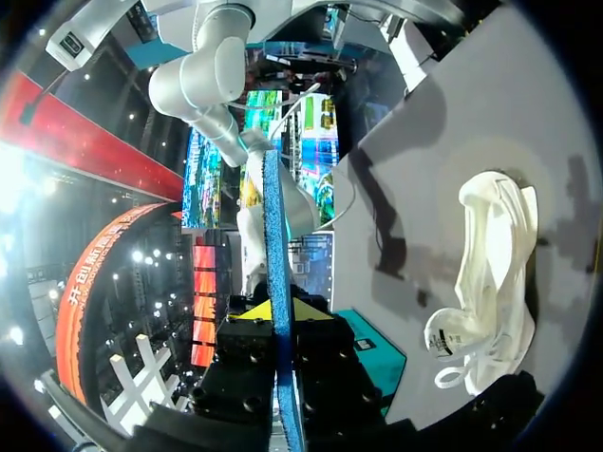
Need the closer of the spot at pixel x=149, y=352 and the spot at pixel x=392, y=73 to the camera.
The spot at pixel x=392, y=73.
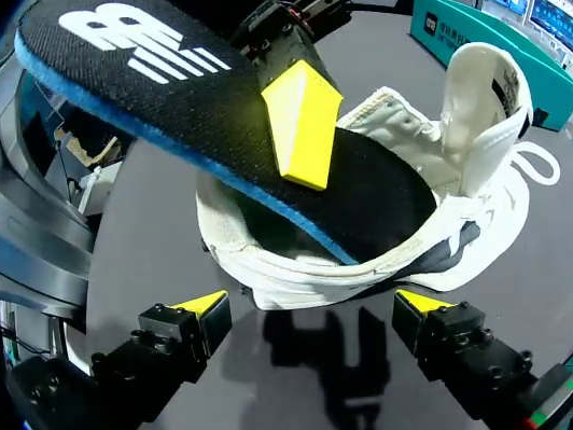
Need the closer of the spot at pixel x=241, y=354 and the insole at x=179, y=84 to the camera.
The insole at x=179, y=84.
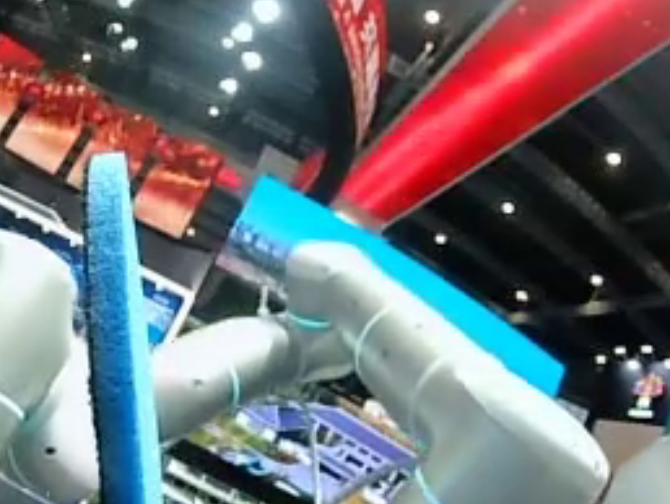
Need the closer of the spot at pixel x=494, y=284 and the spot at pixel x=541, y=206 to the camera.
The spot at pixel x=541, y=206.
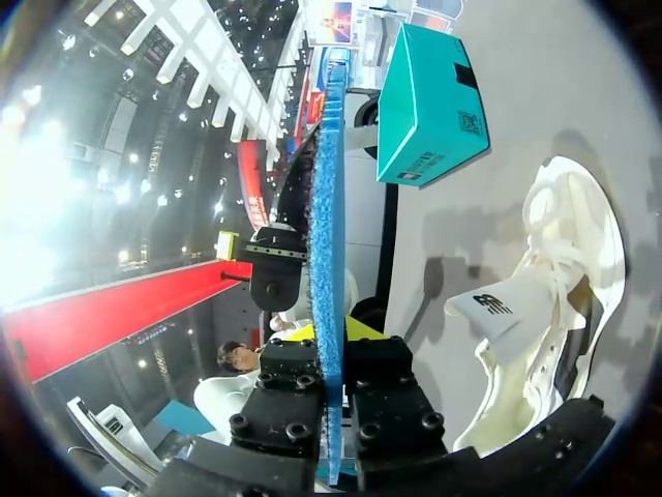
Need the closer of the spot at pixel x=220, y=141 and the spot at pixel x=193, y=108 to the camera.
The spot at pixel x=193, y=108.
